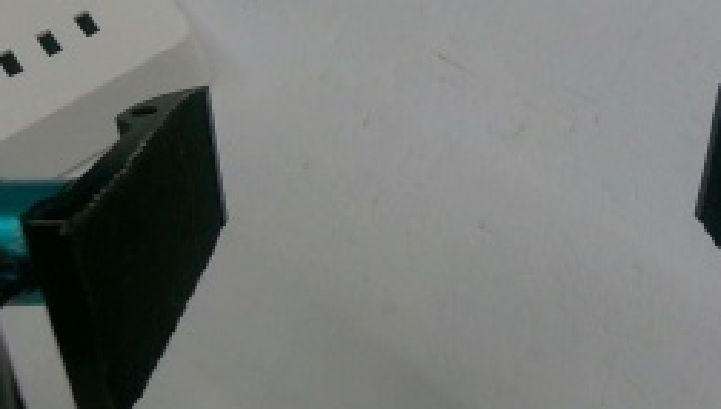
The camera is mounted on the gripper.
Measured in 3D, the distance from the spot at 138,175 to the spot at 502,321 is 141 mm.
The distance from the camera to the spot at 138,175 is 84 mm.
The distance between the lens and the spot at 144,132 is 89 mm.
